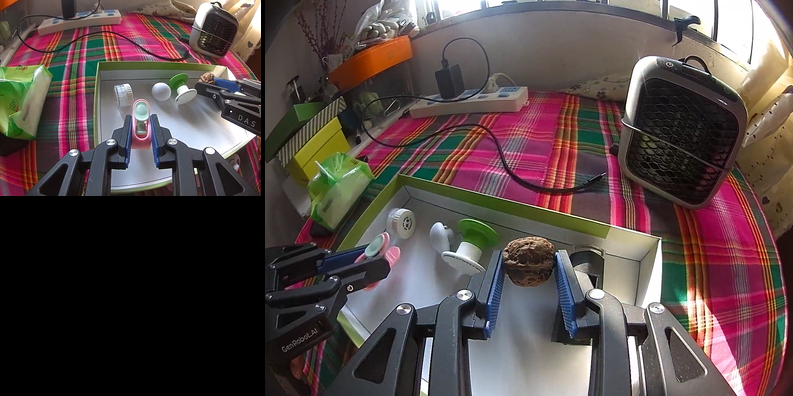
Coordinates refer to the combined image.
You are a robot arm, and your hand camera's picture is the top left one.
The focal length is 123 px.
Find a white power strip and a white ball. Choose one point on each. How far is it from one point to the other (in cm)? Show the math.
White power strip: pixel (81, 21), depth ≈ 27.0 cm
White ball: pixel (161, 91), depth ≈ 15.5 cm
Offset across the image ≈ 26.2 cm
Depth offset = 27.0 − 15.5 = 11.5 cm
Total distance = √(offset across the image² + depth offset²) = √(26.2² + 11.5²) = 28.6 cm
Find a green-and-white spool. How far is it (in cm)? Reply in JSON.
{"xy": [182, 87], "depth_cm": 15.5}
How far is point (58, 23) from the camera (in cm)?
24.8
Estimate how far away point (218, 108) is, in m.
0.18
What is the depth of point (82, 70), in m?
0.18
